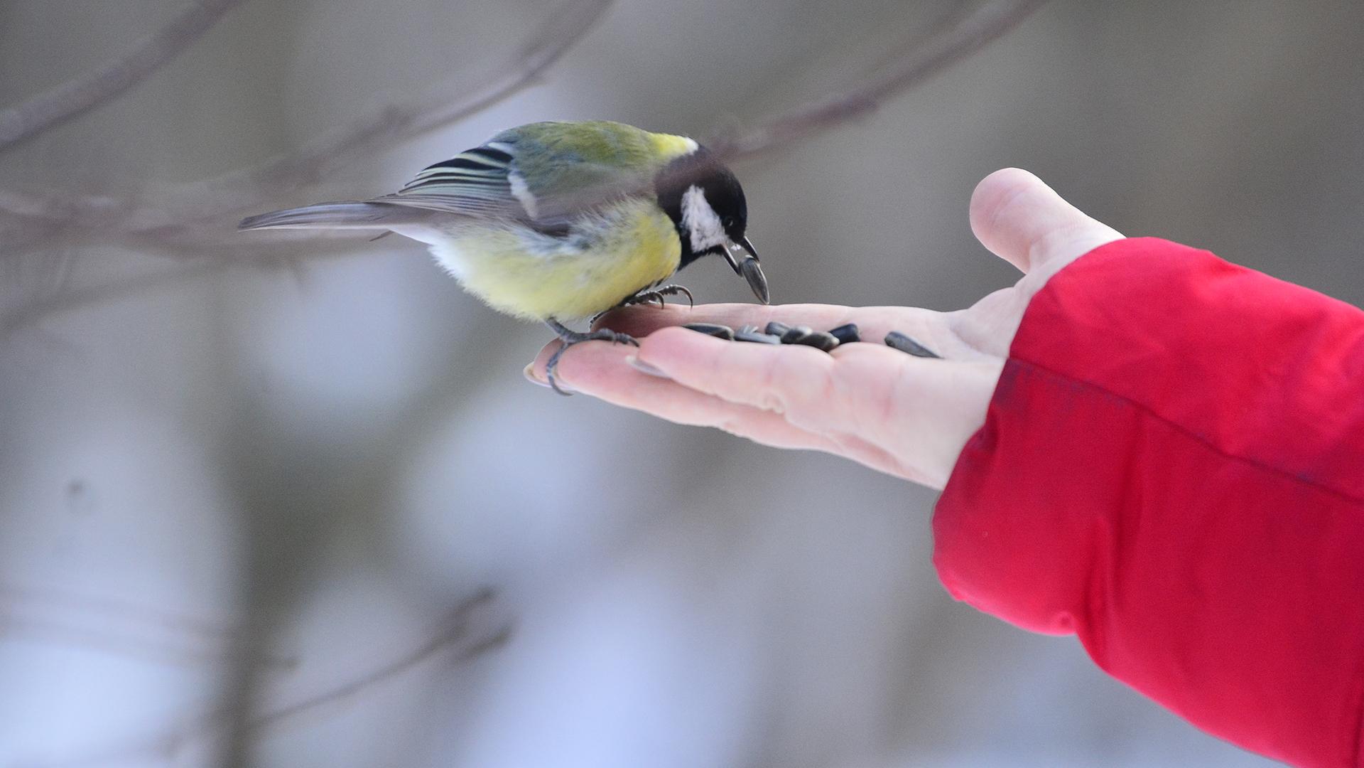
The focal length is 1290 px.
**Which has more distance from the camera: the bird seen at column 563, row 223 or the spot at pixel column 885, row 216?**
The spot at pixel column 885, row 216 lies farther out.

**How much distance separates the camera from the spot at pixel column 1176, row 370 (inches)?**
Close to 9.0 in.

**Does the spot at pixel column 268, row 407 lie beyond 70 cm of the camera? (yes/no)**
no

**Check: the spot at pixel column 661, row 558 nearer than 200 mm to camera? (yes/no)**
no

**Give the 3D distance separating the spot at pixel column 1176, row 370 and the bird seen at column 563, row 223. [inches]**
Somewhere around 5.6 in.

